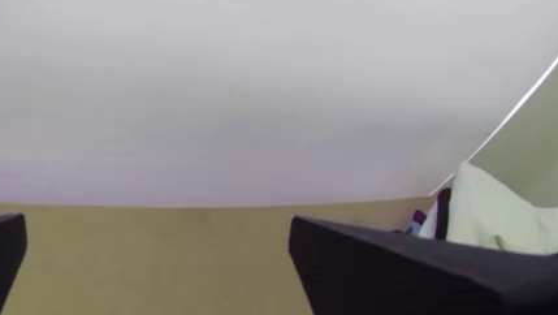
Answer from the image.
Prompt: What's the range from the camera to the point at (466, 25), in meters? A rough figure will do.
Response: 0.72 metres

Prompt: What's the range from the camera to the point at (368, 182), in meters? A rough figure will do.
Response: 1.02 metres

Prompt: What's the range from the camera to the point at (454, 11), in meters? A rough figure will do.
Response: 0.68 metres

Prompt: What's the range from the camera to the point at (167, 117), in meters? A rough figure will do.
Response: 0.61 metres

Prompt: What's the range from the camera to the point at (232, 63), in meters? A rough figure will do.
Response: 0.58 metres

Prompt: What's the range from the camera to the point at (372, 237), in meters? A rough figure will do.
Response: 0.09 metres

Prompt: please estimate depth for the point at (496, 112)
[meters] A rough figure will do.
Response: 1.04 metres

